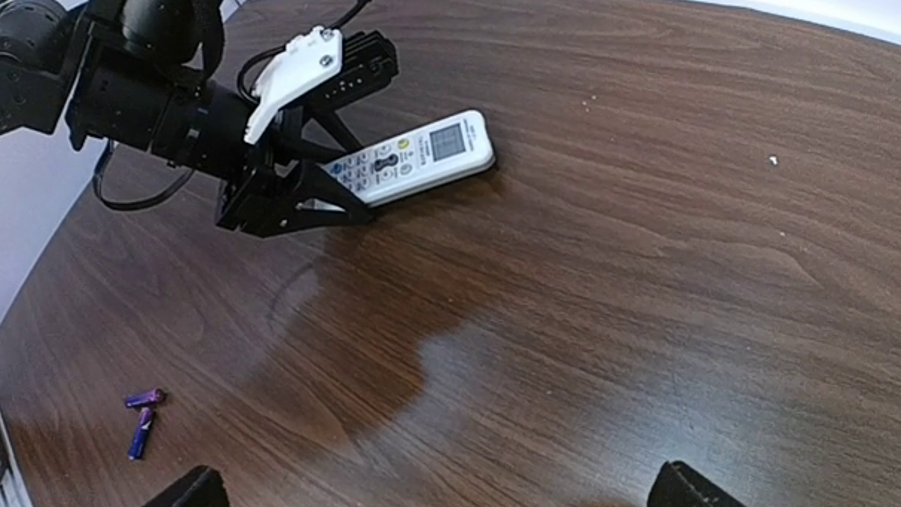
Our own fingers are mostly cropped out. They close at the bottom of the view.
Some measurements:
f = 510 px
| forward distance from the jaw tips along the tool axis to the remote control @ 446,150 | 11 inches |
